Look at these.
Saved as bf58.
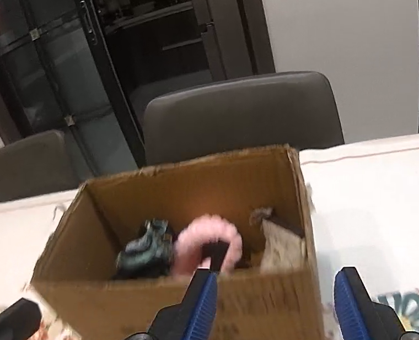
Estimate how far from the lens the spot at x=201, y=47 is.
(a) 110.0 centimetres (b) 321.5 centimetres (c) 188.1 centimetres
(b) 321.5 centimetres
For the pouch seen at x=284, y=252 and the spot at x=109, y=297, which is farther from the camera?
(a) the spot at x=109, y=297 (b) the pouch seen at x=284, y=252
(b) the pouch seen at x=284, y=252
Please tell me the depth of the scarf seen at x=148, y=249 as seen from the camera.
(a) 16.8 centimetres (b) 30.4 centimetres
(b) 30.4 centimetres
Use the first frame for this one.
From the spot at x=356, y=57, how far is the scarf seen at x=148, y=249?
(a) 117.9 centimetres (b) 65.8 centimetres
(a) 117.9 centimetres
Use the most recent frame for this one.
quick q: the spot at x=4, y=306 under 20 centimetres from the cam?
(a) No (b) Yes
(a) No
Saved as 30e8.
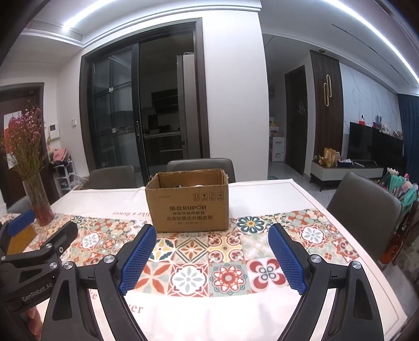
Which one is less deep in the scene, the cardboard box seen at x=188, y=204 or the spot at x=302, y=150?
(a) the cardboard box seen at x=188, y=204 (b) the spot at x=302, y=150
(a) the cardboard box seen at x=188, y=204
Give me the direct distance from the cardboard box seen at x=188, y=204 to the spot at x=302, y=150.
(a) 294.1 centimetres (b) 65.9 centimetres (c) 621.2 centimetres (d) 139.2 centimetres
(a) 294.1 centimetres
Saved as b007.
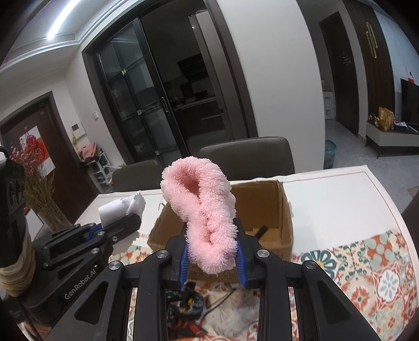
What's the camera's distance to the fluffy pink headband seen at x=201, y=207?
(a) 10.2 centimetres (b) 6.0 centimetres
(a) 10.2 centimetres
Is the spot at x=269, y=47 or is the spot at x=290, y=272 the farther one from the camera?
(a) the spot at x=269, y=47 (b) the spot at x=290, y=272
(a) the spot at x=269, y=47
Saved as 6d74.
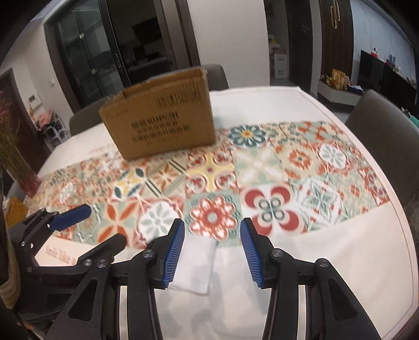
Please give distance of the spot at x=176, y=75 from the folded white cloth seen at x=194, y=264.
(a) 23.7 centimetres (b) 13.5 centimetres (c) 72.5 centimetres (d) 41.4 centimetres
(d) 41.4 centimetres
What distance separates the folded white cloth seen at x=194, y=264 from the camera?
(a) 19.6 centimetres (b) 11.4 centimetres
(a) 19.6 centimetres
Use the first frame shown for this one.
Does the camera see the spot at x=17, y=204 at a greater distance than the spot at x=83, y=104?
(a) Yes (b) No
(b) No
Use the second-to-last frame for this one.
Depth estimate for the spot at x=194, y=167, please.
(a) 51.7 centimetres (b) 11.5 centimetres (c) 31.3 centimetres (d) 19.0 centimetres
(b) 11.5 centimetres
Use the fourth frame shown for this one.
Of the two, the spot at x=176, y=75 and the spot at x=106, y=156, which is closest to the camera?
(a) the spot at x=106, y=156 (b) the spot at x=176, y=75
(b) the spot at x=176, y=75
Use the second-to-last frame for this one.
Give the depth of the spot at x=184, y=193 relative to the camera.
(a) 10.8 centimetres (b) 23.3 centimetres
(a) 10.8 centimetres
